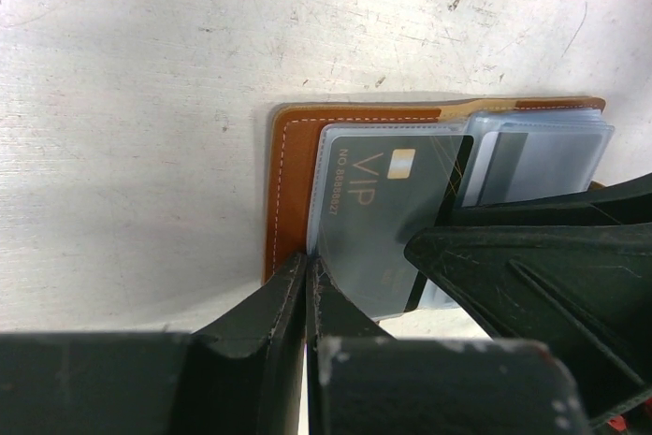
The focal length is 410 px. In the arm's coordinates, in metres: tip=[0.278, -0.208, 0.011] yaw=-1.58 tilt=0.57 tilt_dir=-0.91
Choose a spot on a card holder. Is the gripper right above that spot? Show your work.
Card holder: at (286, 173)
Spot straight below the gripper: (300, 253)
Offset right in the image ≈ -0.005 m
Offset up in the image ≈ 0.037 m
Image right, in the arm's axes = (cos(yaw), sin(yaw)) = (cos(-1.58), sin(-1.58)) = (-0.009, -1.000)
Image up, in the arm's axes = (-sin(yaw), cos(yaw)) = (1.000, -0.009)
Move = offset right · image right + offset up · image up = -0.005 · (-0.009, -1.000) + 0.037 · (1.000, -0.009) = (0.037, 0.005) m
New position = tip + move = (0.278, -0.208) + (0.037, 0.005) = (0.315, -0.203) m
Distance to move = √(0.037² + 0.005²) = 0.037 m
Lined up (within 0.02 m)? 0.037 ≥ 0.02, so no
